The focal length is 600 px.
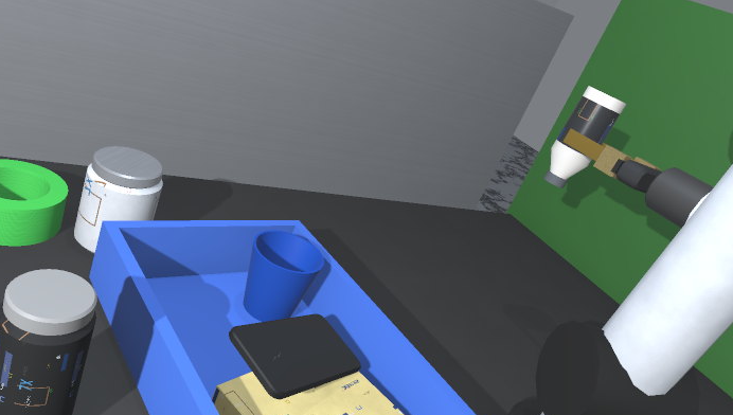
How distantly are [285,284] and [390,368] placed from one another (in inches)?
5.80

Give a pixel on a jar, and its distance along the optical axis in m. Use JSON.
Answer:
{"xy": [37, 359], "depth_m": 0.412}

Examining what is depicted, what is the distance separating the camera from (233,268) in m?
0.768

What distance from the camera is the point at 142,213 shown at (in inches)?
27.24

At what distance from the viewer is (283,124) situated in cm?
113.1

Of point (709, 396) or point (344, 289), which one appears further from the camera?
point (709, 396)

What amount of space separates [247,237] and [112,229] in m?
0.174

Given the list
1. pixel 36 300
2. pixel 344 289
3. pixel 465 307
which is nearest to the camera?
pixel 36 300

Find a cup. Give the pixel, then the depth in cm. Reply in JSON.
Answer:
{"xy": [278, 283], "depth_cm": 67.4}

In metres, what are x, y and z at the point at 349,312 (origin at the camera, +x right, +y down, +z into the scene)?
(-0.021, 0.124, 0.712)

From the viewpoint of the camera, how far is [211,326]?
66.6 cm

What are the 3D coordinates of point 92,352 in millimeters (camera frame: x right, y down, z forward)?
(-263, 139, 572)

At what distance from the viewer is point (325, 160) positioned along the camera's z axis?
122.4 centimetres

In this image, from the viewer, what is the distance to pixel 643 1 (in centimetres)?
118.8

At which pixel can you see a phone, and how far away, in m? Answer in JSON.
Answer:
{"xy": [293, 354], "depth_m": 0.571}

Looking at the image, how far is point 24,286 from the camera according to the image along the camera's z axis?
1.381 feet

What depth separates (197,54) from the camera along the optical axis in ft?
3.216

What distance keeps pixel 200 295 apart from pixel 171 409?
21.5 cm

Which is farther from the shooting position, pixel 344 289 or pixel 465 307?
pixel 465 307

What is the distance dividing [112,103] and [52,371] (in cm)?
63.4
